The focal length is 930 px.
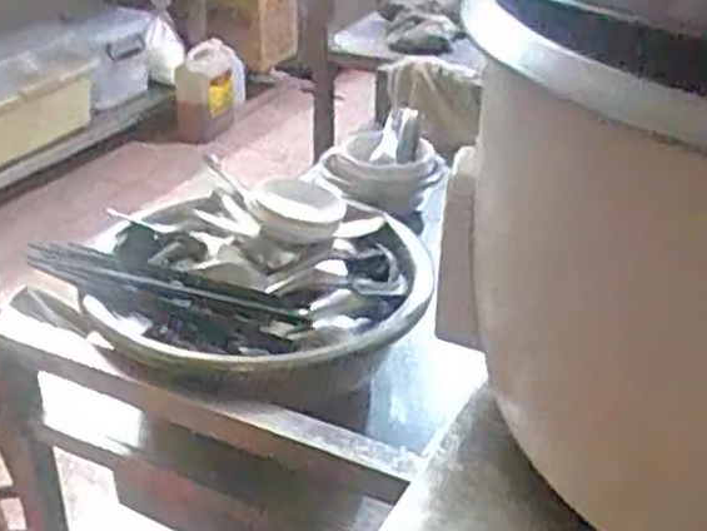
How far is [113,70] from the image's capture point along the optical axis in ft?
9.202

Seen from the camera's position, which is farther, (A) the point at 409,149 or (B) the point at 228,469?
(A) the point at 409,149

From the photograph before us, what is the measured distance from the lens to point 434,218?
115.9cm

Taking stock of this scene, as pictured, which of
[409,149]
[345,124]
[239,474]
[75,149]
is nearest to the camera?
[239,474]

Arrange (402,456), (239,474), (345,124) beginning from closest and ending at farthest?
(402,456)
(239,474)
(345,124)

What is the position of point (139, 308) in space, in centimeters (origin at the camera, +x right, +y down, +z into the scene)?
(-18.5, 3.7, 80.4)

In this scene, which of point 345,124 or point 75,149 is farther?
point 75,149

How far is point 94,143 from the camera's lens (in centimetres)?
274.7

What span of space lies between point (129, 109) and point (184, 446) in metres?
2.192

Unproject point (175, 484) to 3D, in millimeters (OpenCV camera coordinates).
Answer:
(-149, 183, 778)

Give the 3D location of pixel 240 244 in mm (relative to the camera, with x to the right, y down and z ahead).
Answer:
(-106, -19, 878)

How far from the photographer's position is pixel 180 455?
76.3cm

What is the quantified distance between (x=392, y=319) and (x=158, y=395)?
0.208m

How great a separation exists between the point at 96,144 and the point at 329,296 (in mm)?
2076

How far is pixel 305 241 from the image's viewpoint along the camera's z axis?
2.933 ft

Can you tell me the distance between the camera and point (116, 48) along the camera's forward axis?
110.79 inches

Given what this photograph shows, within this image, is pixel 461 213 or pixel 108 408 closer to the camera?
pixel 461 213

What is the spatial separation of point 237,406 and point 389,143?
23.38 inches

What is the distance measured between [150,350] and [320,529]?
19.6 cm

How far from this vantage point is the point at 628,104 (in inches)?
14.99

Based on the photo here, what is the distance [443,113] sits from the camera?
4.638 feet

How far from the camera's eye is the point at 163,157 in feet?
9.259

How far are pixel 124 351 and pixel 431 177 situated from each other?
1.661 feet
